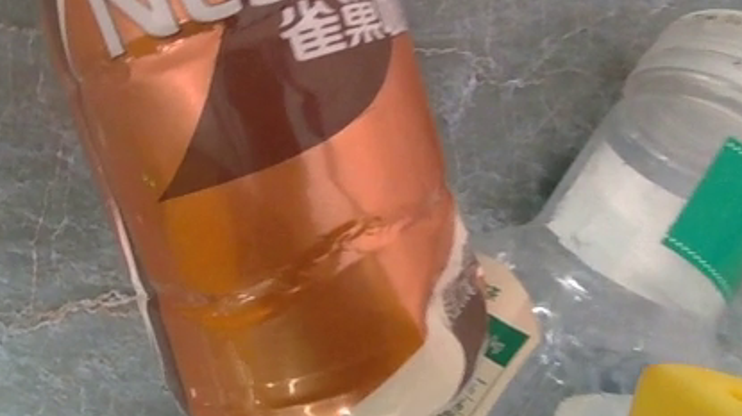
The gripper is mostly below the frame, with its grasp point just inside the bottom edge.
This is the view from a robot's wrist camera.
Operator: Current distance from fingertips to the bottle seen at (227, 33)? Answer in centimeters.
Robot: 4.9 cm
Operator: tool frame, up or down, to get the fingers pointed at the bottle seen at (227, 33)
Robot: up
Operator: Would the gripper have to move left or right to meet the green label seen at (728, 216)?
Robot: right
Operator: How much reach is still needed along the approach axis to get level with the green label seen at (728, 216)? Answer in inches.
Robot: 1.9 in
